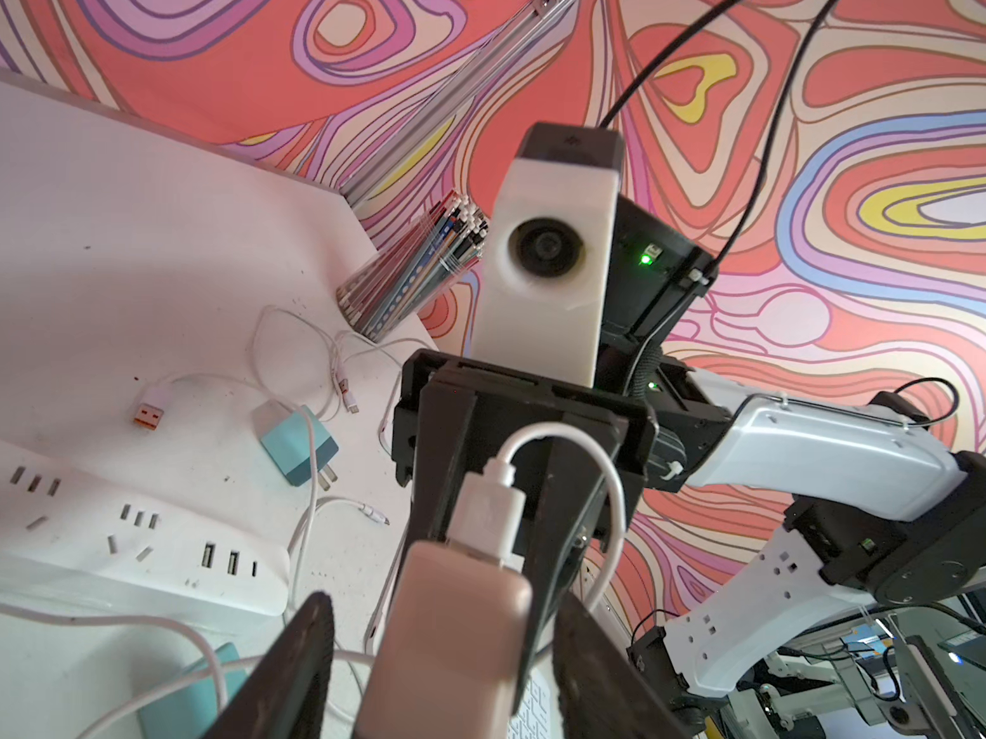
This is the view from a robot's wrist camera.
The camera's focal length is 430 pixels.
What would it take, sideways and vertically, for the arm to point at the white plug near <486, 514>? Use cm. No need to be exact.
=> Translate 1 cm right and 2 cm up.
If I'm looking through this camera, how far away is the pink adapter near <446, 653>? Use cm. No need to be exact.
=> The camera is 8 cm from the pink adapter near <446, 653>.
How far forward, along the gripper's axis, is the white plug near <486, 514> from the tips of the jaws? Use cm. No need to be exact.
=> Looks like 1 cm.
